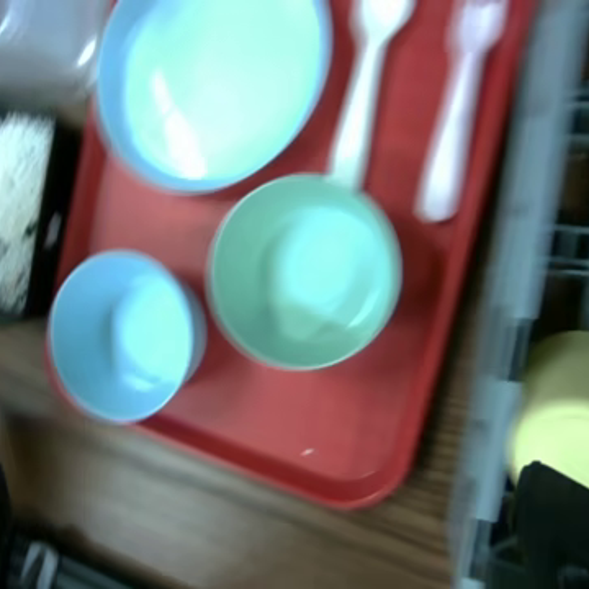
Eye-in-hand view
Question: which way to slide the red tray located at (300, 442) so it lines up with the gripper, left or right in the photo?
Answer: Left

Question: i need to know: does the red tray located at (300, 442) go farther from the camera or closer to the camera when it's moved to the cup located at (586, 416)?
Answer: Closer

Question: Which sideways direction, as seen in the image, moves the gripper away from the cup located at (586, 416)?
Answer: Left

